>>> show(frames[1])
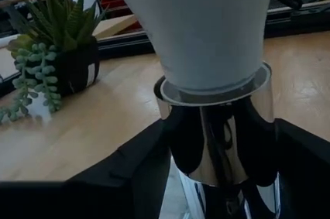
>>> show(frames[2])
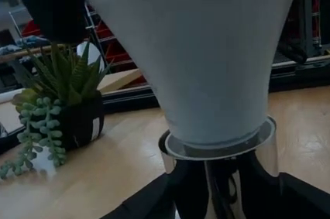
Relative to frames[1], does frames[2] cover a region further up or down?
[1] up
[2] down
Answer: 1
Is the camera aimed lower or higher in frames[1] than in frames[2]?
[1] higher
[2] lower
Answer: 2
